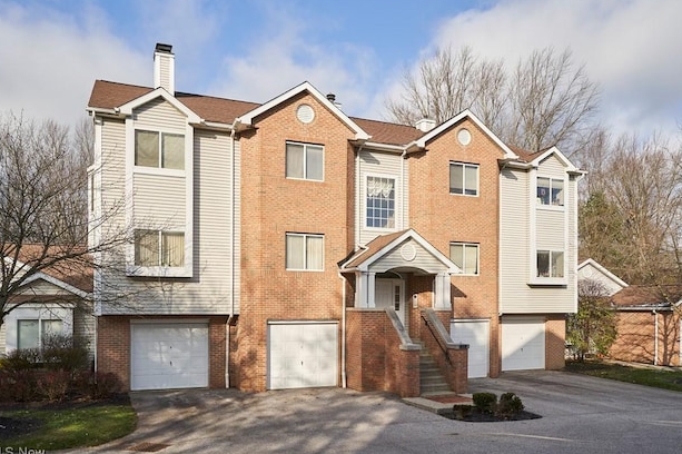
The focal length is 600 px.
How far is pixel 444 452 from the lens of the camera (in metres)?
10.7

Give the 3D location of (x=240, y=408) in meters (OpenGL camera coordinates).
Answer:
(-2.45, -4.45, -14.66)

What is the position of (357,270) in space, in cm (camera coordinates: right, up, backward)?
(49, -129, -1761)

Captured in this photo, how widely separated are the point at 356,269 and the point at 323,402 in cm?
396

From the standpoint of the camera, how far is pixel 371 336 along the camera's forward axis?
17.5 meters

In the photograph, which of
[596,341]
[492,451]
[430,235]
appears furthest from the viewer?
[596,341]

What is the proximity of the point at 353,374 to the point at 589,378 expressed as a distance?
8.85 metres

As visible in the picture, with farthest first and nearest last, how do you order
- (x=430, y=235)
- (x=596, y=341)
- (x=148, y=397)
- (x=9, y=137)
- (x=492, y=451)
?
(x=596, y=341)
(x=430, y=235)
(x=148, y=397)
(x=9, y=137)
(x=492, y=451)

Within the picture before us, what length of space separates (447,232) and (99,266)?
11.6 meters

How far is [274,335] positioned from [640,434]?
9806mm

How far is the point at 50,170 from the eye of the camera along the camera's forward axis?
45.0ft

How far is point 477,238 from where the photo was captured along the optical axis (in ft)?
68.4

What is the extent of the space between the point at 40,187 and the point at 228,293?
6172mm

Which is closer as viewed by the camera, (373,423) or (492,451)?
(492,451)

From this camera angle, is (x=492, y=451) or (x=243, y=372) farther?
(x=243, y=372)

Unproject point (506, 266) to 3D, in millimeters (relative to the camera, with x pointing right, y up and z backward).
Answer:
(5954, -1419, -21574)

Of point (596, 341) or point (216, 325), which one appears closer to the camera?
point (216, 325)

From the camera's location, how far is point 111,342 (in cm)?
1646

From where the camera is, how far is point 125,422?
1267cm

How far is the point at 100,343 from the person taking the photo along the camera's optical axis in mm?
16361

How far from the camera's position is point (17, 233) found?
12450 millimetres

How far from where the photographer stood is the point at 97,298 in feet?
51.0

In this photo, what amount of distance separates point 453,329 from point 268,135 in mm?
9044
